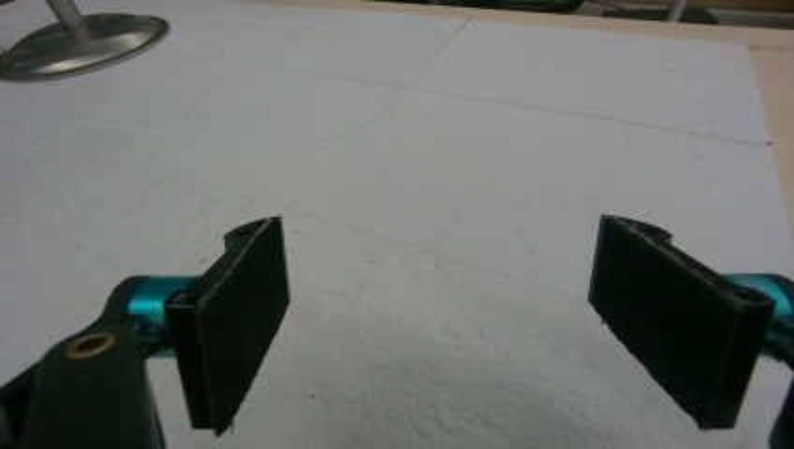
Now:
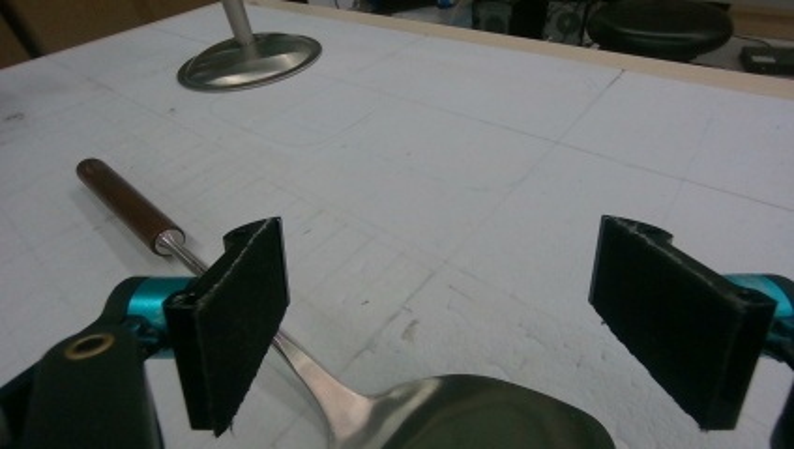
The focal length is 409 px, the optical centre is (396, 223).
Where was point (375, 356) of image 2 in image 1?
hidden
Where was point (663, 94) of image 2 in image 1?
[502, 35]
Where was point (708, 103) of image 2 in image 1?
[539, 39]
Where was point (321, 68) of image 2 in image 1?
[167, 46]
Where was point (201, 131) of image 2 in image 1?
[20, 123]
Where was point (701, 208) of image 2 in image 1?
[528, 126]
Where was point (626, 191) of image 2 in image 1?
[464, 121]
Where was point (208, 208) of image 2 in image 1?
[25, 199]
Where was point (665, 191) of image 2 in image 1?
[499, 116]
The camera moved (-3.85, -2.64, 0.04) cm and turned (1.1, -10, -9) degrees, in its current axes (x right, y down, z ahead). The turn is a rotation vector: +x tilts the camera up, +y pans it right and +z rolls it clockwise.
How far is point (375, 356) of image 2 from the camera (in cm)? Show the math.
In image 1: hidden, so can't triangulate
Estimated depth ≈ 16.1 cm
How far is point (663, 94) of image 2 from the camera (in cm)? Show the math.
In image 1: (502, 35)
Lens distortion: small
With the camera's turn undone = (502, 35) rotated by (-1.1, 10, 9) degrees = (611, 57)
Disparity in x = 611 - 663 = -52 px
Pixels from centre = 611 - 396 = 215 px
Depth = (focal length × move right - pixels from centre × move ahead) / disparity = (409 × (-3.85) - 215 × 0.04) / (-52) = (-1574.65 - 8.6) / (-52) = -1583.25 / (-52) = 30.4 cm
